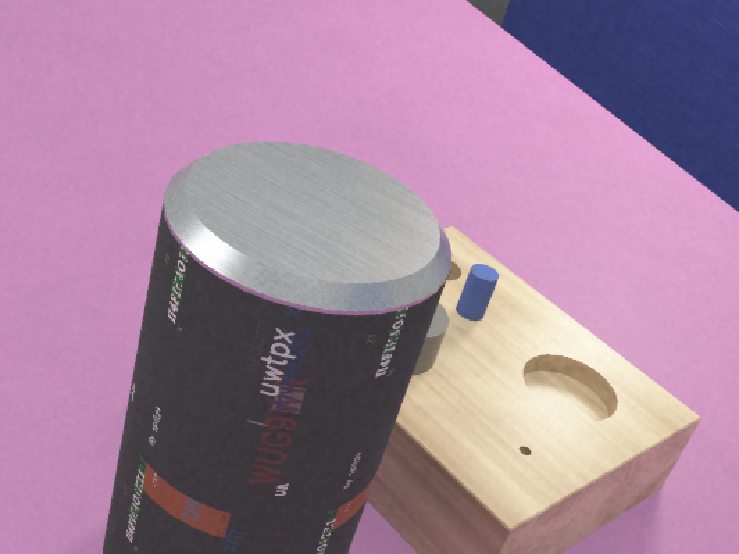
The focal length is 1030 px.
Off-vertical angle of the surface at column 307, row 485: 0 deg
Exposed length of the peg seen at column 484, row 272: 1.8 cm
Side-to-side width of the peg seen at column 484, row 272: 1.0 cm
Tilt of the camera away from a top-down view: 57 deg
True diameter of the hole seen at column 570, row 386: 3.4 cm
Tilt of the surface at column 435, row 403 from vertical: 90 deg
